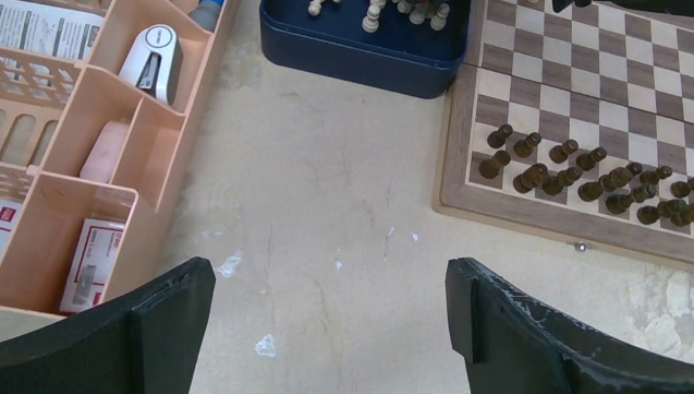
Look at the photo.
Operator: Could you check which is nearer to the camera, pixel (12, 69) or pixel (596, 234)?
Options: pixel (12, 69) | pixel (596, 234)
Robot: pixel (12, 69)
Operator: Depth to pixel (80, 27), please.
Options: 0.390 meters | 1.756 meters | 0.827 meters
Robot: 0.390 meters
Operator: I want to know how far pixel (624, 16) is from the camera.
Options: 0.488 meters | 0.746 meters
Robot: 0.488 meters
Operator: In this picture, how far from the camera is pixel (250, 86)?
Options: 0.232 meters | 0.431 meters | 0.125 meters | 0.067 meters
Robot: 0.431 meters
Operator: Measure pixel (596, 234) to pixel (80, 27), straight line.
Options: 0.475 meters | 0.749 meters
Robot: 0.475 meters
